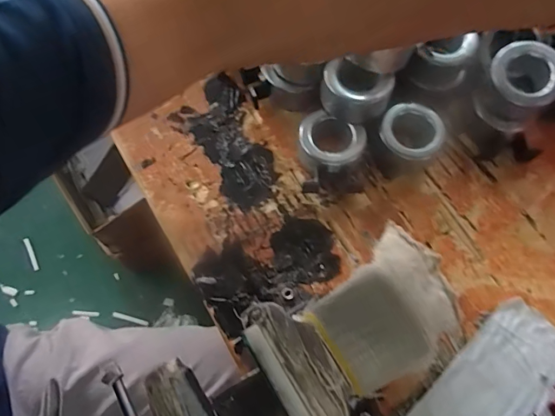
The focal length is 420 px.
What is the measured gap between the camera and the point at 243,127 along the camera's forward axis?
48.5cm

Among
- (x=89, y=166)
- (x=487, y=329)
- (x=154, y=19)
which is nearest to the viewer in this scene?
(x=154, y=19)

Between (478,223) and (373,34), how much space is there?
27.0cm

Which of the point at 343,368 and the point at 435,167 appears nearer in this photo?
the point at 343,368

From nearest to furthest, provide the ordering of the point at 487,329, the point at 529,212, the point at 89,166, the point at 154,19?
the point at 154,19 → the point at 487,329 → the point at 529,212 → the point at 89,166

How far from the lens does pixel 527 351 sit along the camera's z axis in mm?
400

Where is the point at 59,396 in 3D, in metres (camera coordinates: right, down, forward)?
(-0.251, 0.217, 0.465)

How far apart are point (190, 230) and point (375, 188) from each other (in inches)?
8.05

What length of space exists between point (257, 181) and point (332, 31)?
222 millimetres

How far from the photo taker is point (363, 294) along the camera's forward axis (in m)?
0.303

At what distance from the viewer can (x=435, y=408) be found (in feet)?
1.242

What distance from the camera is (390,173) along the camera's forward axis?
469mm

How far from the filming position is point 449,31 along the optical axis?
298mm

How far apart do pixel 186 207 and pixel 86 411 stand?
26.6 centimetres

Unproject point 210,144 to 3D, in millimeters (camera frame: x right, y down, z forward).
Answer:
(-77, -72, 477)

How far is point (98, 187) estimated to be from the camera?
1015 millimetres

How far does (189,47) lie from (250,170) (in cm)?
23.3

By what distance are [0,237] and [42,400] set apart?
0.948 m

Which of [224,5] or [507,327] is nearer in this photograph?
[224,5]

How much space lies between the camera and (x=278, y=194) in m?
0.456

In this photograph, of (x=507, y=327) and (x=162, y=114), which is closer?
(x=507, y=327)

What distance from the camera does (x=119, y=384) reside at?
12.88 inches

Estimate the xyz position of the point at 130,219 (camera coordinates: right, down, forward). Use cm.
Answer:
(-34.0, 2.7, 95.3)
